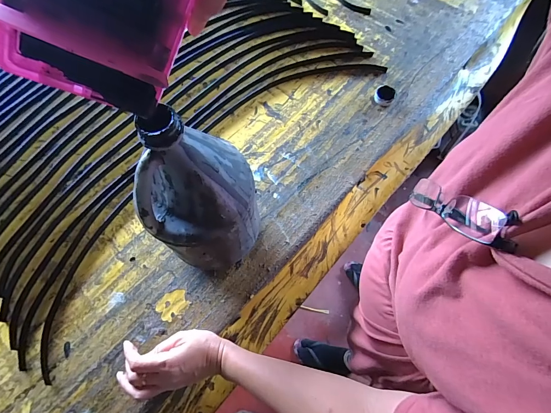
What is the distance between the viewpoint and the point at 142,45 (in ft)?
0.627

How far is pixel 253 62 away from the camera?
0.687 meters

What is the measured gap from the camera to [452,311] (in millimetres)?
235

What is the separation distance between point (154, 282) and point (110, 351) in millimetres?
111

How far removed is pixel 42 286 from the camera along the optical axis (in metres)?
0.488

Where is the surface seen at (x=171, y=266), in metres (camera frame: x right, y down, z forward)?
(-0.169, 0.098, 0.499)

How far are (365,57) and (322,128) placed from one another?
0.715ft

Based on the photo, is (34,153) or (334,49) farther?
(334,49)

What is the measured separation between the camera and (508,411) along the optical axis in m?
0.175

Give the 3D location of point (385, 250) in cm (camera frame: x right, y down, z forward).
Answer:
(14.9, 6.0, 41.6)

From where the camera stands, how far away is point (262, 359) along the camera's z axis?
405 millimetres

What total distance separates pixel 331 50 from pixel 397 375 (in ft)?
2.111

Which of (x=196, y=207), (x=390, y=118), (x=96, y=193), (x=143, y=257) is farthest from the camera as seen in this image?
(x=390, y=118)

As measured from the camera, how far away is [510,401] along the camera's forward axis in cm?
17.8

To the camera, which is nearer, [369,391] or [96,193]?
[369,391]

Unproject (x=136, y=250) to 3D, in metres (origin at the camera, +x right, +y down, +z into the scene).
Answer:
(-0.232, 0.072, 0.510)

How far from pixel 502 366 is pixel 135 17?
1.012ft

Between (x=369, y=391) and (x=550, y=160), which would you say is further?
(x=369, y=391)

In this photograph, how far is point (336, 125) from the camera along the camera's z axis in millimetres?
614

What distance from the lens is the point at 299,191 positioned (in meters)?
0.555

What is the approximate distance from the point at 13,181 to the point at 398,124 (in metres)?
0.745

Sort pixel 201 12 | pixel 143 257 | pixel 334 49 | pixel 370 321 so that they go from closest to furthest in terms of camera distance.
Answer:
pixel 201 12 → pixel 370 321 → pixel 143 257 → pixel 334 49

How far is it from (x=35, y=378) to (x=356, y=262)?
1130 millimetres
